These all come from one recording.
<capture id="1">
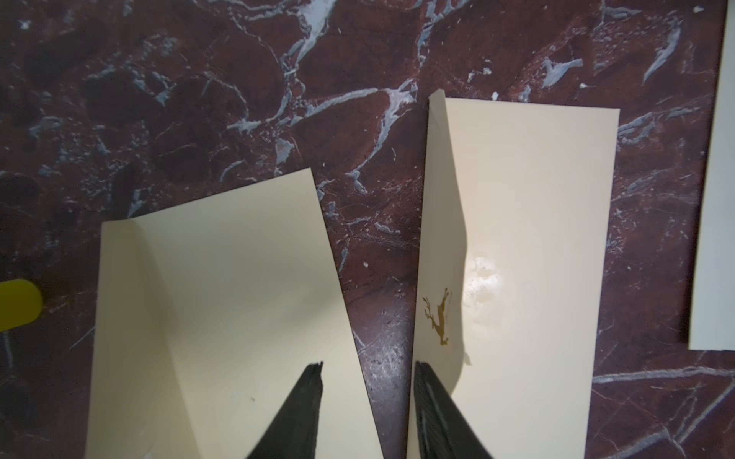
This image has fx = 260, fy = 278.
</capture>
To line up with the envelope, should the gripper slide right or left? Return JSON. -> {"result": "left"}
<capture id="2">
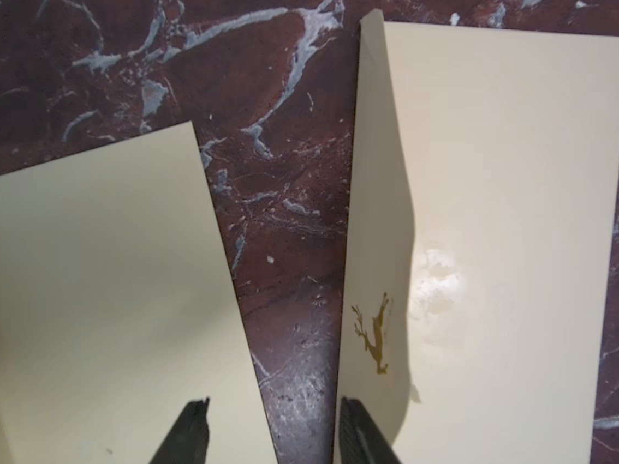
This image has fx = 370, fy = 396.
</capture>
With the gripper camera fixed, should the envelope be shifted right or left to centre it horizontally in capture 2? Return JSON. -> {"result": "right"}
